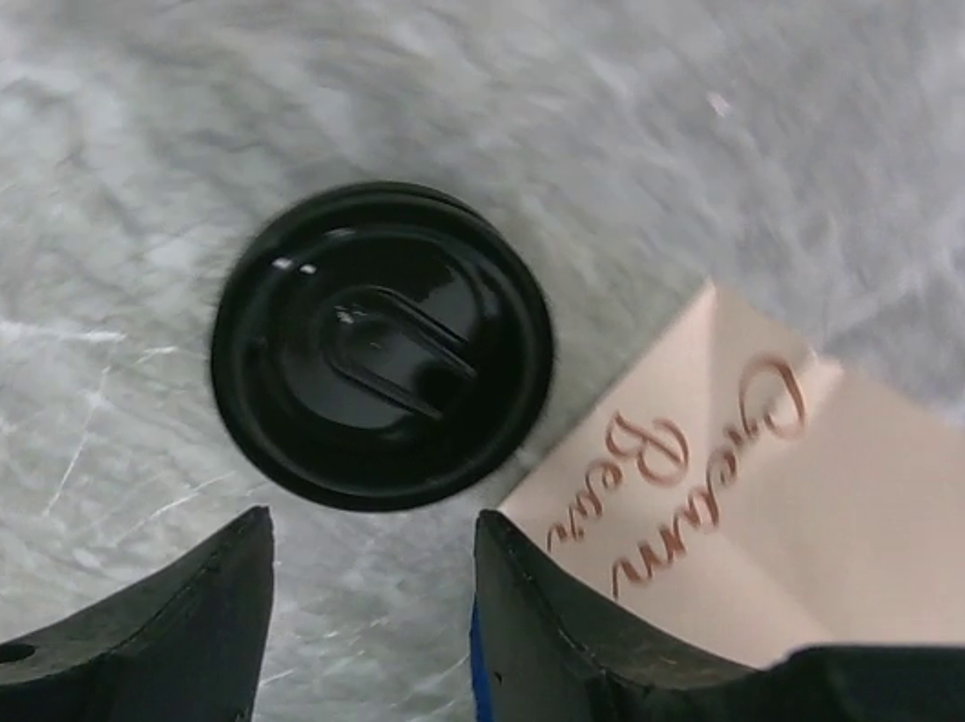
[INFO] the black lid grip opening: 9 cm
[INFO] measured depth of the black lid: 20 cm
